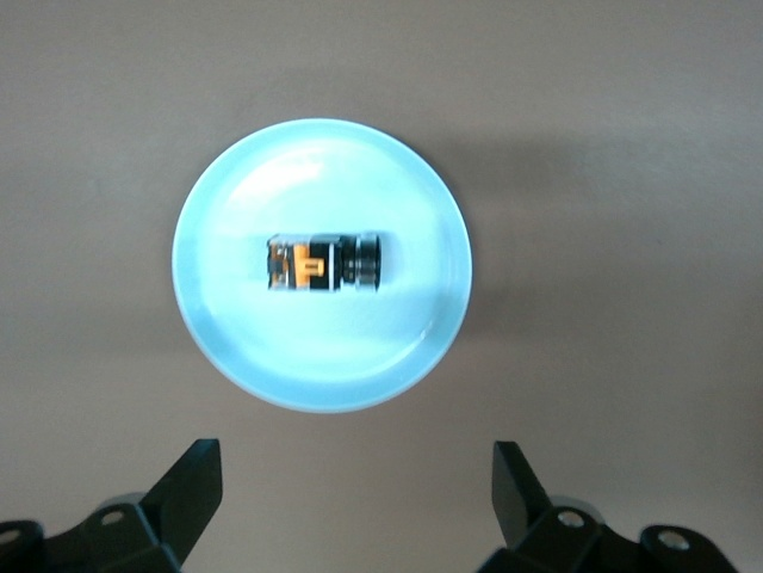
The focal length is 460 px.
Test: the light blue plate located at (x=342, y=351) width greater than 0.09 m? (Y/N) Y
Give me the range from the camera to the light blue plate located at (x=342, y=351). 31.8 cm
